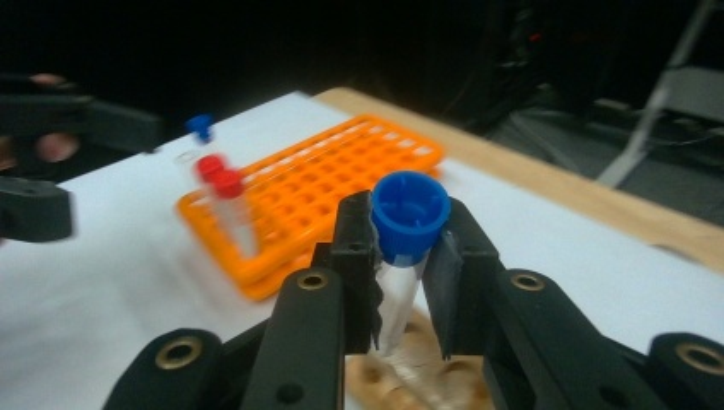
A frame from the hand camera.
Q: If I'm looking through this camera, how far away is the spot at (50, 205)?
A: 14.5 centimeters
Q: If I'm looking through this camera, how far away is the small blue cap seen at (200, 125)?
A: 29.8 centimeters
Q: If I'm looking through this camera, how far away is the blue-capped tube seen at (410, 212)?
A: 8.4 centimeters
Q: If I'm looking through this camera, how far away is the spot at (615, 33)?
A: 130.2 centimeters
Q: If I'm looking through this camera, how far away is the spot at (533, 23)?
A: 179.2 centimeters
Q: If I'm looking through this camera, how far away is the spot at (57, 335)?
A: 28.6 centimeters
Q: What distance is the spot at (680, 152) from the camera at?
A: 153.4 centimeters
